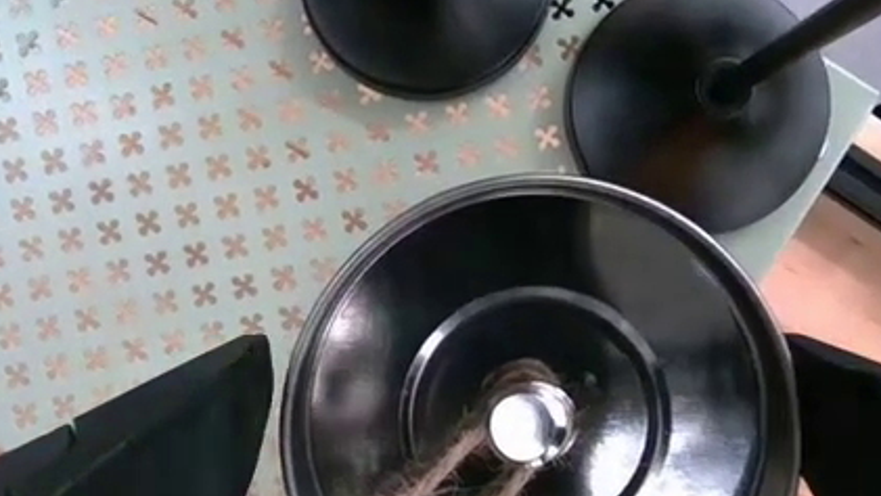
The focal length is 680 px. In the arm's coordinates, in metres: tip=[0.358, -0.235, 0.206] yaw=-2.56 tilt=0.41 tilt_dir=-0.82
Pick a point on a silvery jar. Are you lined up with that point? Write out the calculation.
Silvery jar: at (538, 409)
Going straight down, the gripper lands at: (534, 359)
Gap right in the picture: about -0.001 m
Gap up in the picture: about -0.003 m
Picture right, in the arm's axes = (cos(yaw), sin(yaw)) = (cos(-2.56), sin(-2.56)) = (-0.836, -0.549)
Picture up, in the arm's axes = (-sin(yaw), cos(yaw)) = (0.549, -0.836)
Move = gap right * picture right + gap up * picture up = -0.001 * (-0.836, -0.549) + (-0.003) * (0.549, -0.836) = (-0.001, 0.003) m
New position = tip + move = (0.358, -0.235) + (-0.001, 0.003) = (0.357, -0.232) m
Distance to move = sqrt((-0.001)^2 + 0.003^2) = 0.003 m
Lined up (within 0.02 m)? 0.003 < 0.02, so yes
